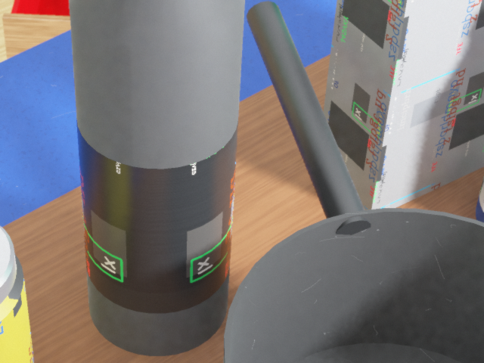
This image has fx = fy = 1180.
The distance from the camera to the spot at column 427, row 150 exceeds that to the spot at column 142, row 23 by 24.4cm.
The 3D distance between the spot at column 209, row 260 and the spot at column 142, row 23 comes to 17.3cm.
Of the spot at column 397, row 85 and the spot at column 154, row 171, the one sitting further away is the spot at column 397, row 85.
